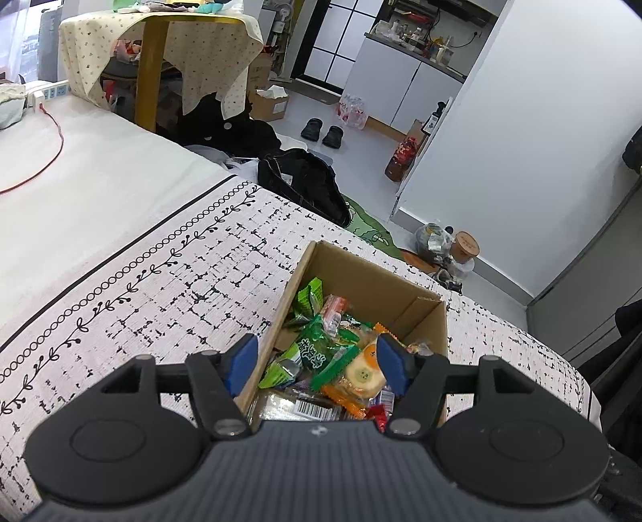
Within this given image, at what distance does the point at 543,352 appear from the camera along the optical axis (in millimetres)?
421

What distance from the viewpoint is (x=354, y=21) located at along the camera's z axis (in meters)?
2.136

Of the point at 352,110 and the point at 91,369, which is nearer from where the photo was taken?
the point at 91,369

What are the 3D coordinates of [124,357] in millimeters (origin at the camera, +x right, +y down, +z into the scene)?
(-188, 87, 237)

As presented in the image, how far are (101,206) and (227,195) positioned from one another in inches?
8.05

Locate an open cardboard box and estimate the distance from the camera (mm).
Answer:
[361, 277], 309 mm

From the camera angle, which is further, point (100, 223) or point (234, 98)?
point (234, 98)

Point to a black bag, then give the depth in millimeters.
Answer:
(305, 181), 1071 millimeters

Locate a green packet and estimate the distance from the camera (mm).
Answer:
(317, 353), 252 mm

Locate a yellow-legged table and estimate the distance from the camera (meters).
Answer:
(153, 64), 0.625 meters

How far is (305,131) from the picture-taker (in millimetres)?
1729

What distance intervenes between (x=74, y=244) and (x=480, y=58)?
1.430 m

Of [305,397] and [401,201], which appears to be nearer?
[305,397]

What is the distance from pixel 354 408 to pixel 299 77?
3.296m

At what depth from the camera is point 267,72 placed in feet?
5.339

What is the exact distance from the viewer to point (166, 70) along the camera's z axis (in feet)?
3.032

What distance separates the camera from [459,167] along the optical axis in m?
1.170

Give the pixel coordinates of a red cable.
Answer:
(52, 160)

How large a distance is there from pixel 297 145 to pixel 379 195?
0.543 metres

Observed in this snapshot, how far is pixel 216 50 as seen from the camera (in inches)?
31.69

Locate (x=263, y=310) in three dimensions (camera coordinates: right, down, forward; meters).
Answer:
(-0.062, 0.048, 0.335)

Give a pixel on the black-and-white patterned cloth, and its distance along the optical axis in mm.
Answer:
(161, 289), 308 mm

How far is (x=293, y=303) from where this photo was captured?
29.8 cm
